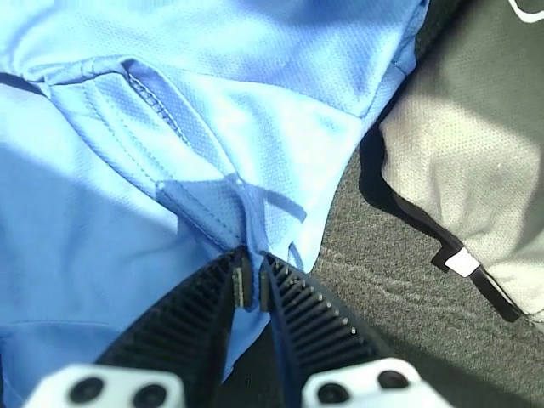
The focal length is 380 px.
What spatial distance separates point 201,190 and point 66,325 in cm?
10.4

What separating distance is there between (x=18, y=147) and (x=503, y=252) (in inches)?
9.34

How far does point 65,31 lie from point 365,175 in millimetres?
150

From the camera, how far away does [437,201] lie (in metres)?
0.18

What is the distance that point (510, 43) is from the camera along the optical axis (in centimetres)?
16.3

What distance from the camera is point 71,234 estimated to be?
0.598 ft

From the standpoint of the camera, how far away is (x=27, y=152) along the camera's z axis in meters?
0.17

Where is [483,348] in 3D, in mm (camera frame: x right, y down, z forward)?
(127, 90, 241)

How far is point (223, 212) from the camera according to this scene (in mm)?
156

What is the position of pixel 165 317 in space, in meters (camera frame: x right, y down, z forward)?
(-0.029, 0.028, 0.096)

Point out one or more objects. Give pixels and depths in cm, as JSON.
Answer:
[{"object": "shirt", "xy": [128, 195], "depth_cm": 17.7}, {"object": "table", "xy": [374, 281], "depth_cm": 22.3}]

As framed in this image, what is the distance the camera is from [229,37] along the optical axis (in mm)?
155

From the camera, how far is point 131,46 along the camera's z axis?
15.6 centimetres

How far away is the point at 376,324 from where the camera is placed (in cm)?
23.2

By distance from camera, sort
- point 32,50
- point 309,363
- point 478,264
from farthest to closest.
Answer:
point 478,264 > point 32,50 > point 309,363

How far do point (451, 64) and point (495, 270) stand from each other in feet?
0.35

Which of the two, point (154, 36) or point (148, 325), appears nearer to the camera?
point (148, 325)
